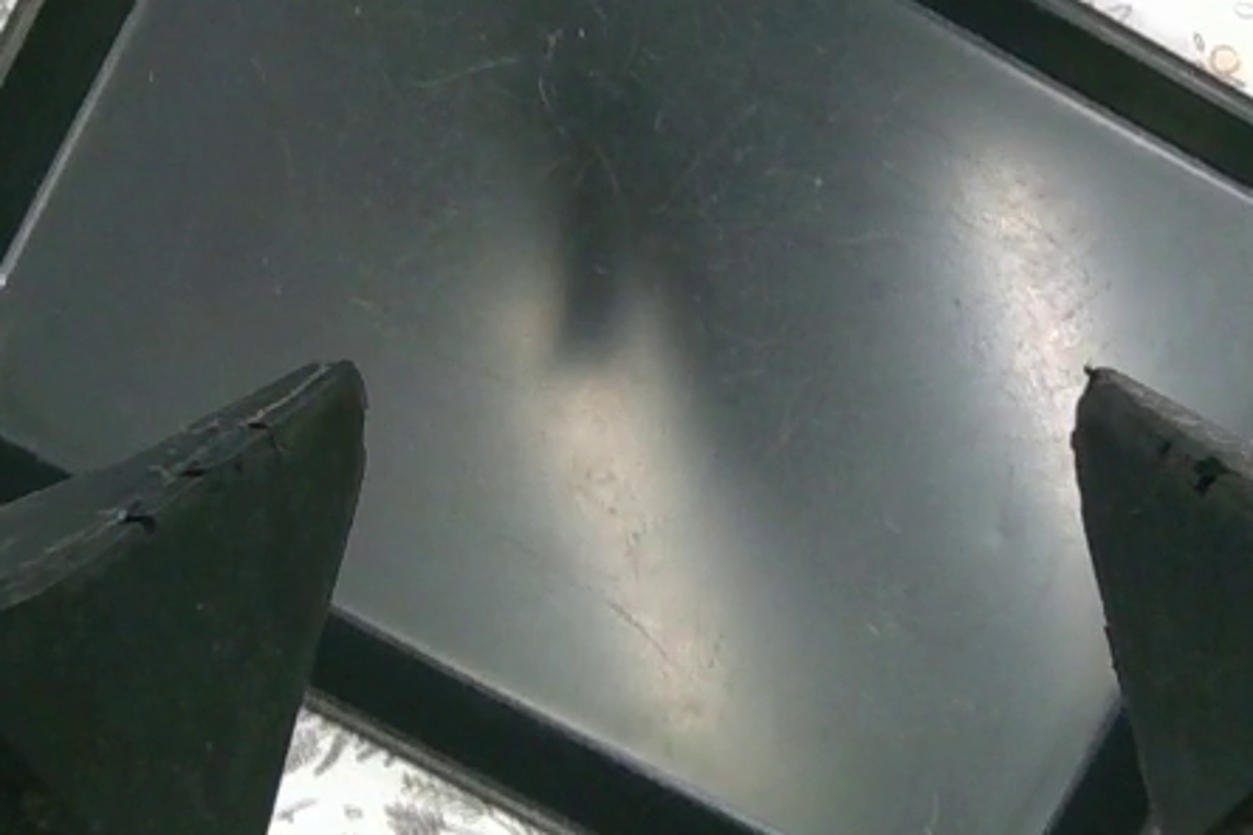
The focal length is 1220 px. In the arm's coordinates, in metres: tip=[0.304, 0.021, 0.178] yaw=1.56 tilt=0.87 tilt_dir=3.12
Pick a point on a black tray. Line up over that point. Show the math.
Black tray: pixel (509, 100)
Where the gripper would land: (714, 308)
Gap right in the image: about -0.053 m
Gap up in the image: about 0.054 m
Image right, in the arm's axes = (cos(yaw), sin(yaw)) = (cos(1.56), sin(1.56)) = (0.011, 1.000)
Image up, in the arm's axes = (-sin(yaw), cos(yaw)) = (-1.000, 0.011)
Move = gap right * image right + gap up * image up = -0.053 * (0.011, 1.000) + 0.054 * (-1.000, 0.011) = (-0.055, -0.052) m
New position = tip + move = (0.304, 0.021) + (-0.055, -0.052) = (0.249, -0.031) m
Distance to move = sqrt((-0.055)^2 + (-0.052)^2) = 0.076 m
Lined up to begin with (within 0.02 m)? 0.076 >= 0.02, so no
